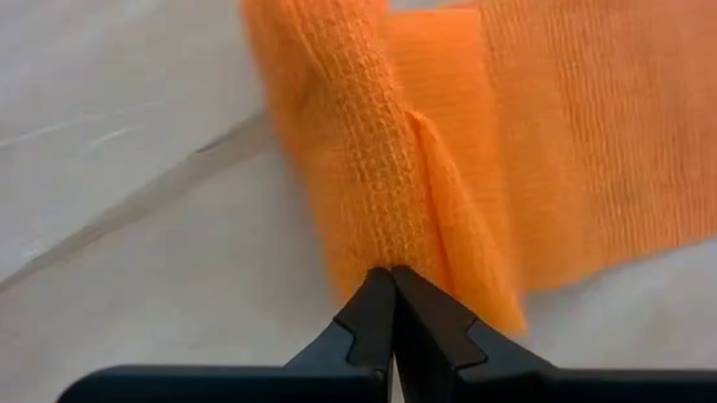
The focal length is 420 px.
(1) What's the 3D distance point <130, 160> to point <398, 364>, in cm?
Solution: 9.9 cm.
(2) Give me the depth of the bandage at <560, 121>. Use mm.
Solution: 140 mm.
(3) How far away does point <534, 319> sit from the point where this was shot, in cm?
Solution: 14.5 cm.
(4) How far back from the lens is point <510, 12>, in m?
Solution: 0.136 m.
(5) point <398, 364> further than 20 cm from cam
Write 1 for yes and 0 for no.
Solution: 0
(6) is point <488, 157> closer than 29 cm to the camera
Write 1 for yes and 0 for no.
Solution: 1
